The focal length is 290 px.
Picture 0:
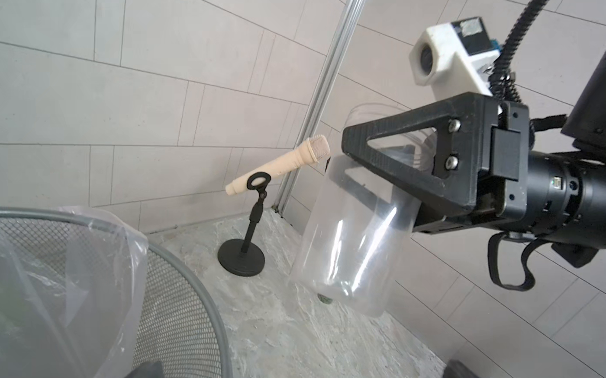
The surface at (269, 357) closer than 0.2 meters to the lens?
no

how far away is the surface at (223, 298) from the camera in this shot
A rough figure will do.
It's roughly 0.56 meters from the lens.

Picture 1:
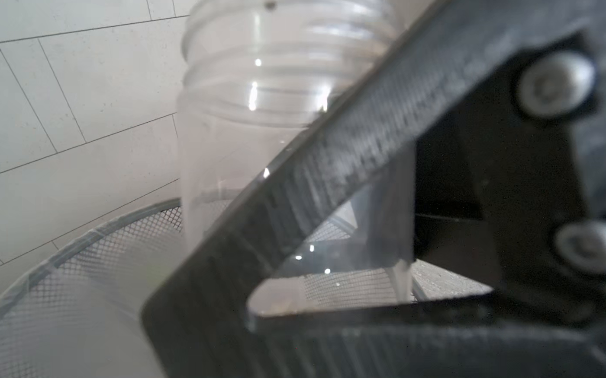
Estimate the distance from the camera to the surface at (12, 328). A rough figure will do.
0.15 meters or so.

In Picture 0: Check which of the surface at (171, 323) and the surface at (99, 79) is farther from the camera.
The surface at (99, 79) is farther.

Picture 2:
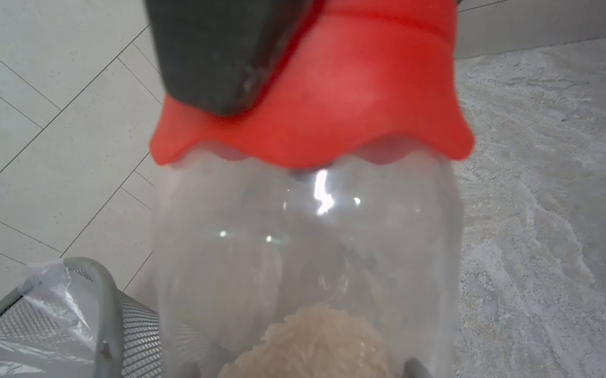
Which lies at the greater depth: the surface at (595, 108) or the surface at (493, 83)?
The surface at (493, 83), it's more distant.

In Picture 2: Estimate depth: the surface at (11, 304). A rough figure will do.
0.22 meters from the camera.

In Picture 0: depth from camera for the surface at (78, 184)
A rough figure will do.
I'd say 0.52 meters.

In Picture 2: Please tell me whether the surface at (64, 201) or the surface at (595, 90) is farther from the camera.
The surface at (64, 201) is the more distant one.

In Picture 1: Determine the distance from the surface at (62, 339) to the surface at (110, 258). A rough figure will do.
About 0.05 meters, straight-line.

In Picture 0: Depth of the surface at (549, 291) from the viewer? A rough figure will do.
Depth: 0.59 meters.

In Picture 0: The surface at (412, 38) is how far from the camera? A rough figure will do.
0.72 meters or so.

